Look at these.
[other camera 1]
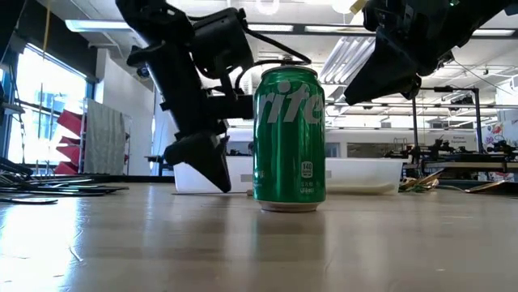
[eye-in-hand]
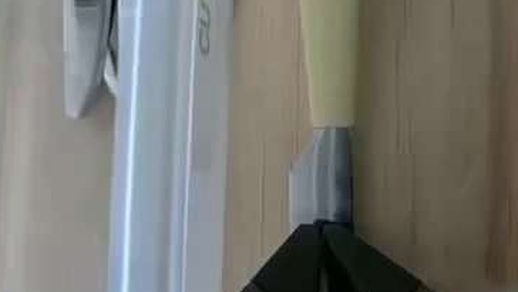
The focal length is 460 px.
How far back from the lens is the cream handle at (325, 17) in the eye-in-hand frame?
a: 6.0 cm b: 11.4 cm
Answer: b
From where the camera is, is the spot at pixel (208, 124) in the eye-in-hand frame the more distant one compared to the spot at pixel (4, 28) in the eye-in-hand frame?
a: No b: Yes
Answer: a
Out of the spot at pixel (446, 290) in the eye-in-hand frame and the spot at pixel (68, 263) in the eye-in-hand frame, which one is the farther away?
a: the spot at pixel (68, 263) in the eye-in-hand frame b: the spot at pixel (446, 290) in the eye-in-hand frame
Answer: a
